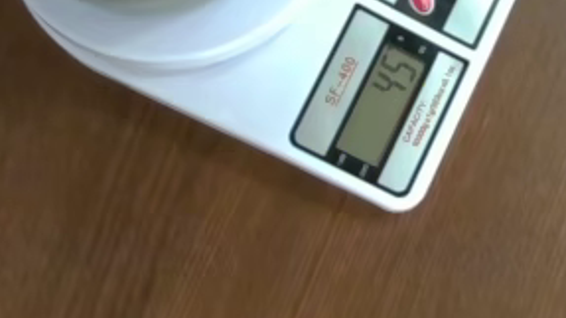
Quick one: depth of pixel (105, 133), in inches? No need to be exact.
12 in
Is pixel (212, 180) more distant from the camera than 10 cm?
Yep
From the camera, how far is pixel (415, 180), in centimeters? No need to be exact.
27 cm
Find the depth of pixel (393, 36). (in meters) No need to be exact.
0.28 m
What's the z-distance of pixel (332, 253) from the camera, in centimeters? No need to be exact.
28 cm
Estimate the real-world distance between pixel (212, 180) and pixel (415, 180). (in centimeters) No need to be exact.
9 cm
